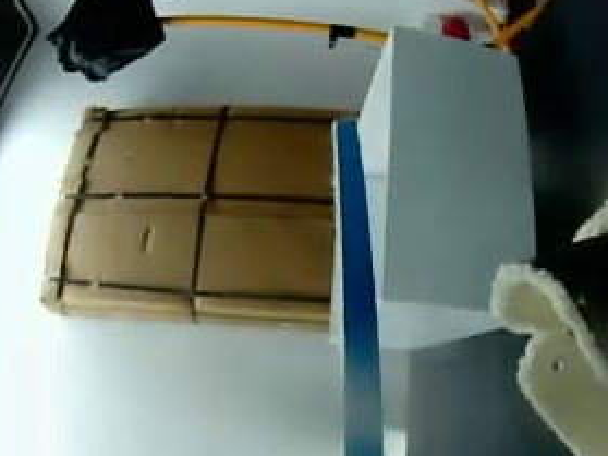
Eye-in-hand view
(1) Which is the more distant of the spot at pixel (439,223) and the spot at pixel (234,188)?
Solution: My answer is the spot at pixel (234,188).
(2) Guess how far the spot at pixel (195,103) is from the lens.
Solution: It's roughly 188 centimeters from the lens.
(3) What's the camera's distance to the spot at pixel (44,446)?
Solution: The depth is 140 centimeters.
(4) Work out how far the spot at pixel (256,378) is from the camera's viewpoint.
Solution: Estimated at 151 centimeters.
